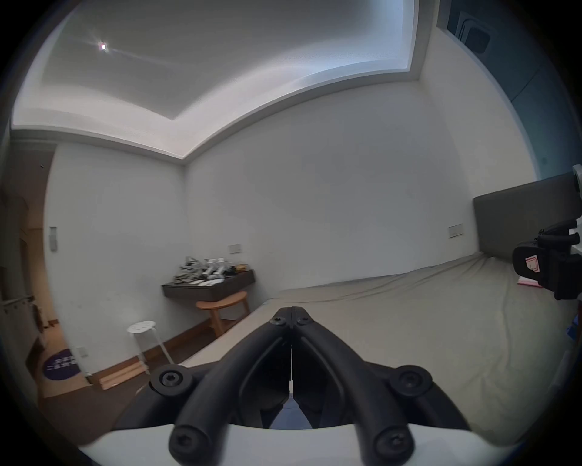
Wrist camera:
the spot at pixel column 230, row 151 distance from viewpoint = 1.8 m
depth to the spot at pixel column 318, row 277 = 1.5 m
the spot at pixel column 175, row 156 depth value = 1.9 m
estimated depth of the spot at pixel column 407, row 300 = 0.8 m
